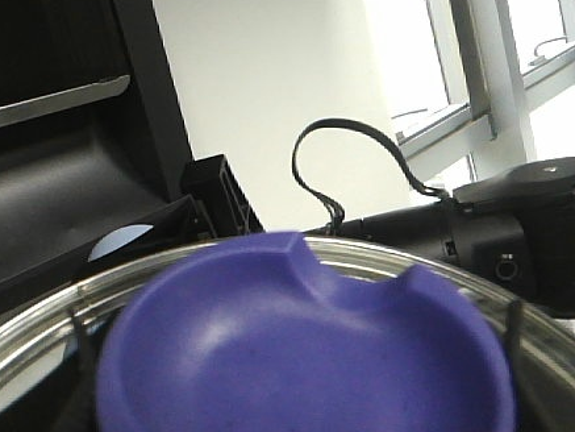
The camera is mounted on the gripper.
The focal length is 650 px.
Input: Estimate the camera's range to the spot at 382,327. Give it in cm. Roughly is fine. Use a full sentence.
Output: In camera coordinates, the spot at 382,327 has a depth of 11 centimetres.
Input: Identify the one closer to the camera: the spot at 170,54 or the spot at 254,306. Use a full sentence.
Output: Looking at the spot at 170,54 and the spot at 254,306, what sits nearer the lens is the spot at 254,306.
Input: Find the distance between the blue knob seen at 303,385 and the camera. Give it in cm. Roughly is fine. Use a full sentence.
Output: Measured from the camera, the blue knob seen at 303,385 is 11 centimetres away.
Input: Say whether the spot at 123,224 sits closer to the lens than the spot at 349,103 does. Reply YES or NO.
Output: YES
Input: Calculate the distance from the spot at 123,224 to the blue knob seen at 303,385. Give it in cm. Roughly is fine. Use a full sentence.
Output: The distance from the spot at 123,224 to the blue knob seen at 303,385 is 42 centimetres.
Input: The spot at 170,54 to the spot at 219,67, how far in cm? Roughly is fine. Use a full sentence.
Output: Measured in 3D, the distance from the spot at 170,54 to the spot at 219,67 is 6 centimetres.
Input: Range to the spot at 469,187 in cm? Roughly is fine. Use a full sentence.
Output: The camera is separated from the spot at 469,187 by 32 centimetres.
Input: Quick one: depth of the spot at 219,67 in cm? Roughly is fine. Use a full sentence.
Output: Judging by eye, the spot at 219,67 is 64 centimetres from the camera.
